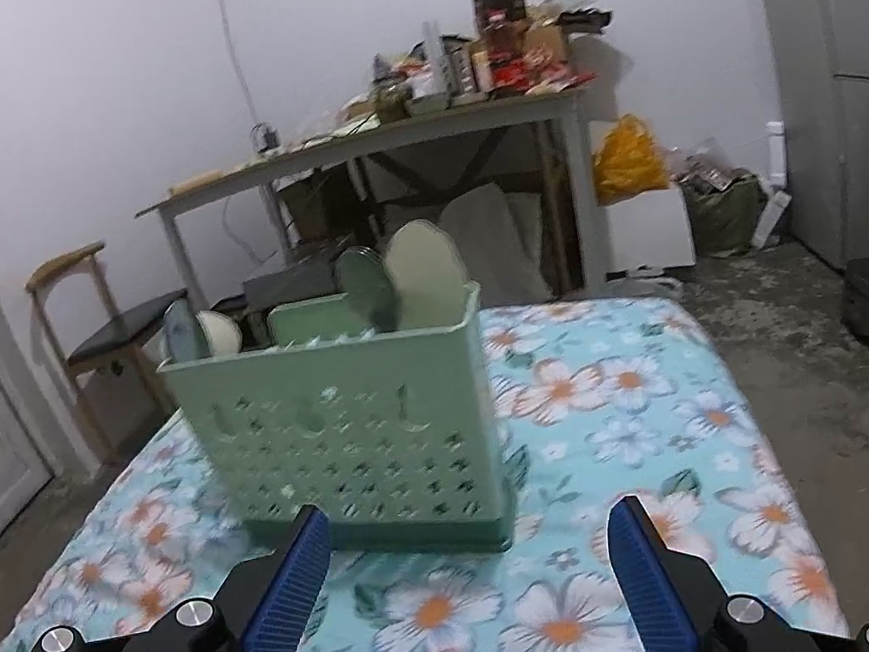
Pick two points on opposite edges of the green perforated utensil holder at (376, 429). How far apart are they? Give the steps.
Real size ≈ 15.3 cm
Edges: (314, 300), (358, 548)
Size in pixels = √((358 − 314)² + (548 − 300)²) = 252 px
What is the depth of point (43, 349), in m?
1.245
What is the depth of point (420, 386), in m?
0.234
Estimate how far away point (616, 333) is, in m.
0.427
